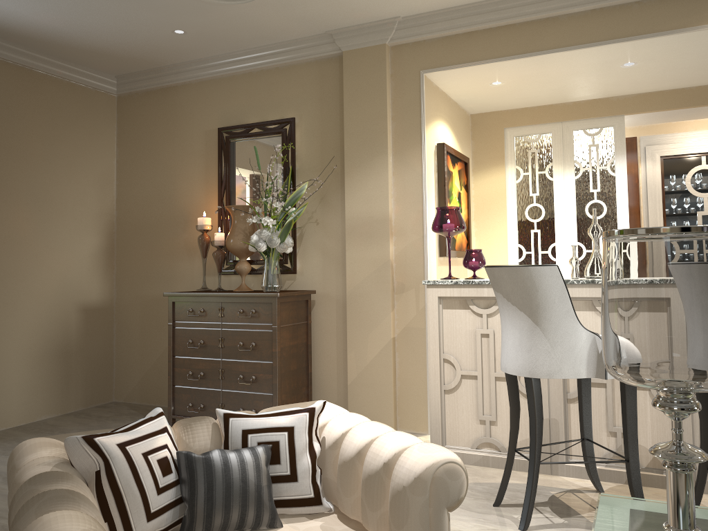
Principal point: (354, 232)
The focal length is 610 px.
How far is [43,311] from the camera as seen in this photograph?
3971 mm

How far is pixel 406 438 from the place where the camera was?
137 cm

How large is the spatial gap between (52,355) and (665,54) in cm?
413

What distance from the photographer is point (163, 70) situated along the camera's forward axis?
4369mm

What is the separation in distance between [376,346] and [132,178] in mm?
2261

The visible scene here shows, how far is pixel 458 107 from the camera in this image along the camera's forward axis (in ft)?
14.0

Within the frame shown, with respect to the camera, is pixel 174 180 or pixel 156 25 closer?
pixel 156 25

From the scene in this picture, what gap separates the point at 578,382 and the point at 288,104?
7.97ft

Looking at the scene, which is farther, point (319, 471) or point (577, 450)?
point (577, 450)

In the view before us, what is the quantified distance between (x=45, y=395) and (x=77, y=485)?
127 inches

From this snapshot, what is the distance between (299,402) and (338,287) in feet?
2.33

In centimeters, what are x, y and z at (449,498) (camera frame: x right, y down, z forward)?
(19, 54, 125)

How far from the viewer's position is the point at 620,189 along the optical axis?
4.09m

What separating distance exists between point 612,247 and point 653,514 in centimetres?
773

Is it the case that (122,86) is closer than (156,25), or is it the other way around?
(156,25)

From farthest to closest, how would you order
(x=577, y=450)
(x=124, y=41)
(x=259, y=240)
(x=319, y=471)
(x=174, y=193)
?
(x=174, y=193)
(x=124, y=41)
(x=259, y=240)
(x=577, y=450)
(x=319, y=471)

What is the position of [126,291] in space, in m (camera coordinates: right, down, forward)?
(-1.66, 0.43, 4.46)

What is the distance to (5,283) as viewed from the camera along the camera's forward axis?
147 inches

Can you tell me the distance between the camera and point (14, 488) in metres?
1.19

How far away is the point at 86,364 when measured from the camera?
4.26 metres

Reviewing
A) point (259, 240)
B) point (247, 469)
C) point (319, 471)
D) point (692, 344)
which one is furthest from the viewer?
point (259, 240)

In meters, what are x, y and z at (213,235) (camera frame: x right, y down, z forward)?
(-0.95, 0.02, 4.15)

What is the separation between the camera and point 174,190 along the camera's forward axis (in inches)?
170
